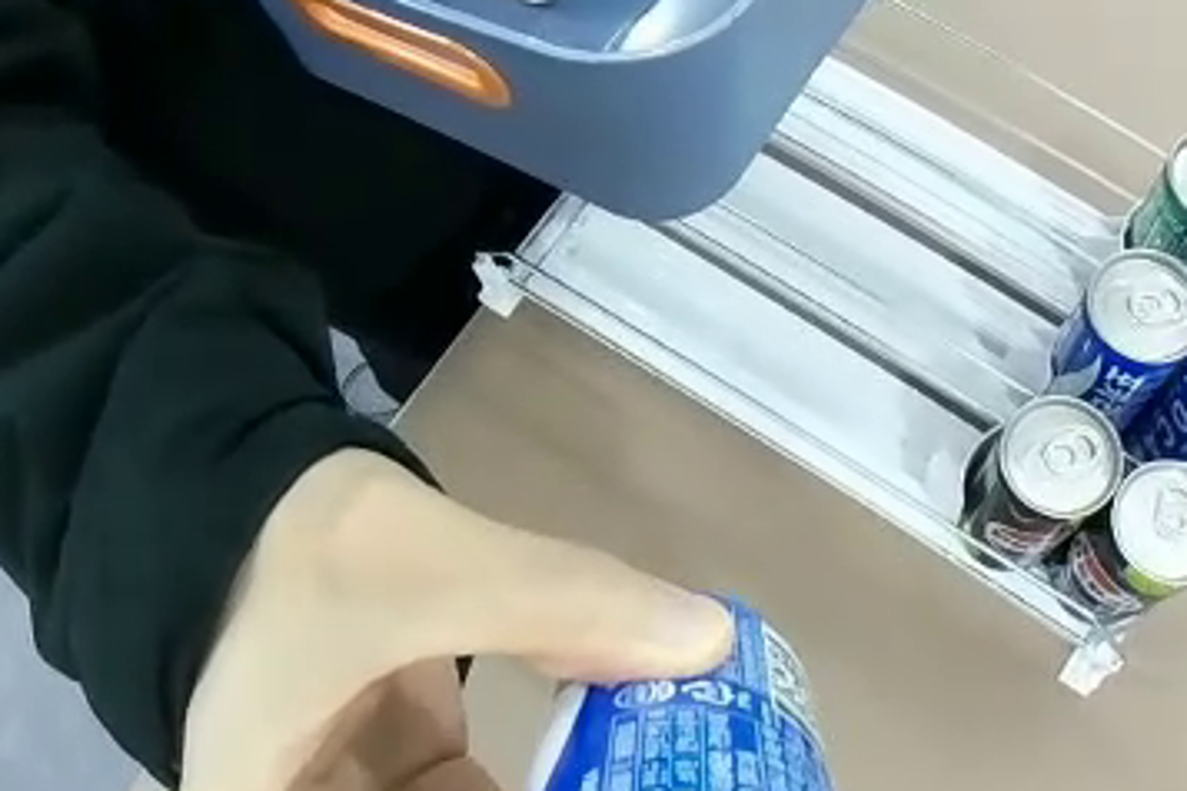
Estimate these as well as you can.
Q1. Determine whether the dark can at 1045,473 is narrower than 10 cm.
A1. yes

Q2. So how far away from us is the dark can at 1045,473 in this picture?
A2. The depth is 469 mm.

